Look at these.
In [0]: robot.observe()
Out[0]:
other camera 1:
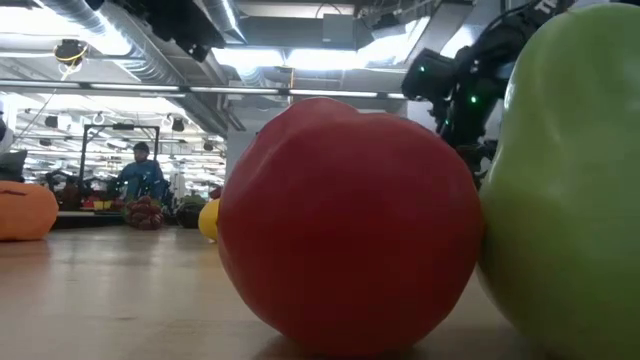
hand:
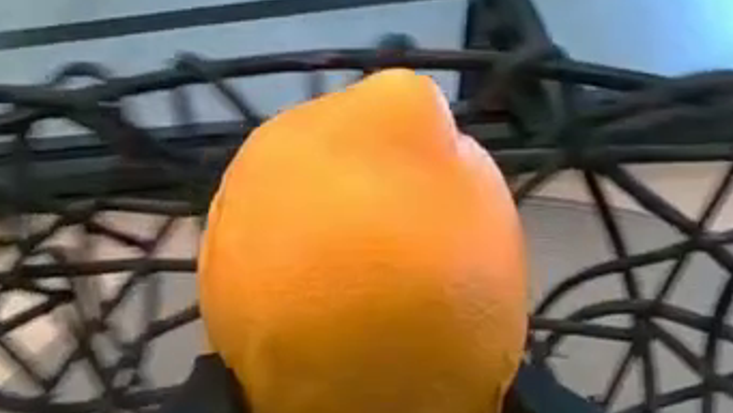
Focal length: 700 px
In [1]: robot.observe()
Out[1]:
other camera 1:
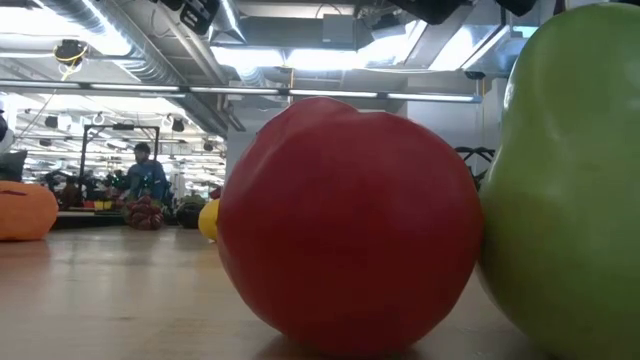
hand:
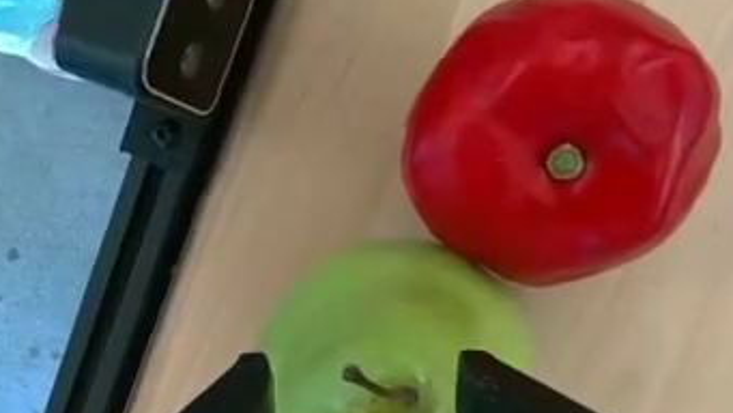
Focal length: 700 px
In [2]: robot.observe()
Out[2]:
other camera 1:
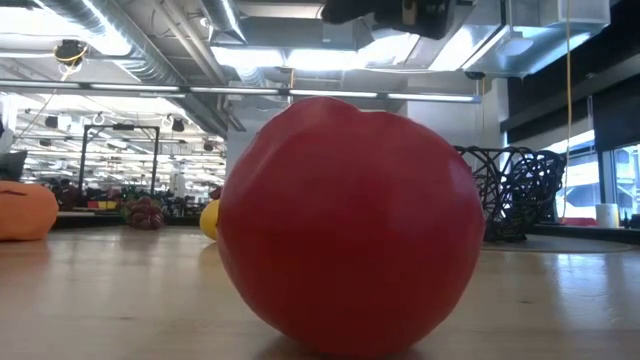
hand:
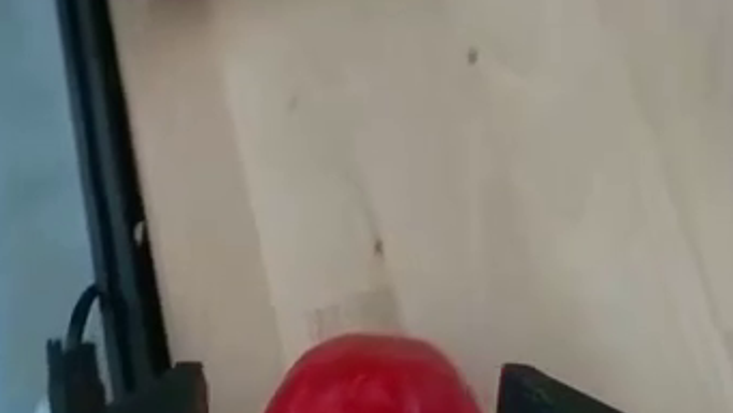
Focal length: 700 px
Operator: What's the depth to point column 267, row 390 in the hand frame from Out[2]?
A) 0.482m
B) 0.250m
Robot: B) 0.250m
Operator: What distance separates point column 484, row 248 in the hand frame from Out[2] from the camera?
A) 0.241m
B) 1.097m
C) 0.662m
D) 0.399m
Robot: A) 0.241m
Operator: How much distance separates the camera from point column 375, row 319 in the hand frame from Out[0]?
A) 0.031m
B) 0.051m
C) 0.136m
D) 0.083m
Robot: D) 0.083m
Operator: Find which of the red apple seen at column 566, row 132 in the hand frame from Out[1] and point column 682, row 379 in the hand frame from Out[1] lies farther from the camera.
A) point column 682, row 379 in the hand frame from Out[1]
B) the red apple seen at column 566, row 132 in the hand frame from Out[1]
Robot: A) point column 682, row 379 in the hand frame from Out[1]
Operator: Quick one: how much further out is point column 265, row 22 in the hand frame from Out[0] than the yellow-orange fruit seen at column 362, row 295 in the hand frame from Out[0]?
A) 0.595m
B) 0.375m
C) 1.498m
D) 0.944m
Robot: C) 1.498m
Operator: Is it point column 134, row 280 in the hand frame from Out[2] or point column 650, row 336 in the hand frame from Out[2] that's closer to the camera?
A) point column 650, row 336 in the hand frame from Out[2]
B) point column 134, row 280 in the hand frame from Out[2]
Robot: A) point column 650, row 336 in the hand frame from Out[2]
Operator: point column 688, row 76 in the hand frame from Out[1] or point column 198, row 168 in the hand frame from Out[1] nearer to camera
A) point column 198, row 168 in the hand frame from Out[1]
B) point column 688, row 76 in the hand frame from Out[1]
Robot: B) point column 688, row 76 in the hand frame from Out[1]
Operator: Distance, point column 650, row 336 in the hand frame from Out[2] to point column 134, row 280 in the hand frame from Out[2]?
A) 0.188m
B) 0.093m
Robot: A) 0.188m
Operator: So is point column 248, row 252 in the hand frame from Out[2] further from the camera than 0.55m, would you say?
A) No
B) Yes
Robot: A) No
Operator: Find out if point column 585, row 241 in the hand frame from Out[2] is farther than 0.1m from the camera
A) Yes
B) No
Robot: A) Yes
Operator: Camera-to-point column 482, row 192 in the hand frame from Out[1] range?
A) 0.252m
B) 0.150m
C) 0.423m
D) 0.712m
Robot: B) 0.150m
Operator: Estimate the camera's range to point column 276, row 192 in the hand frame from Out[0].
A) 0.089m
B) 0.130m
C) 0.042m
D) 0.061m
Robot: A) 0.089m
